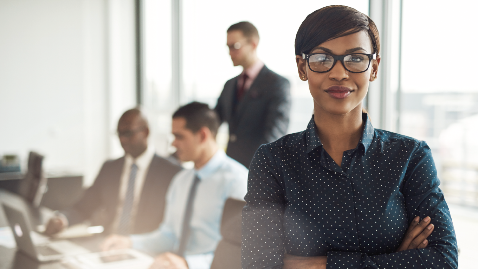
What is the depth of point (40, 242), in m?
1.819
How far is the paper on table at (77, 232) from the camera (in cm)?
224.4
